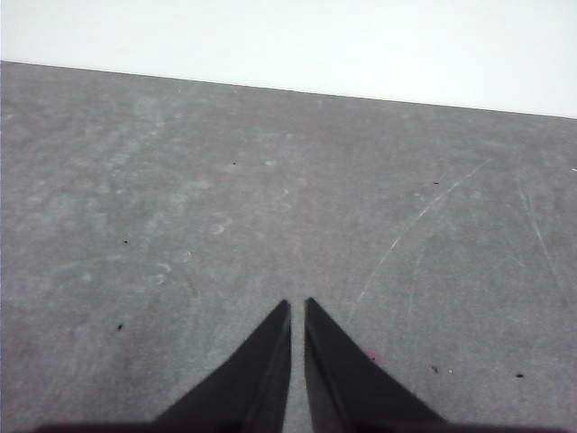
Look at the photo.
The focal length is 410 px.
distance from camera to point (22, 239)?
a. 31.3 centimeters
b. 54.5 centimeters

a

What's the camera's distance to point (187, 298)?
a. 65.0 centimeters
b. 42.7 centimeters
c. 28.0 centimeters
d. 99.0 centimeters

c

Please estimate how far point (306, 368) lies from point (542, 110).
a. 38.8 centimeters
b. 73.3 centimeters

b

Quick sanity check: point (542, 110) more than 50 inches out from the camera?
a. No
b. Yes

a

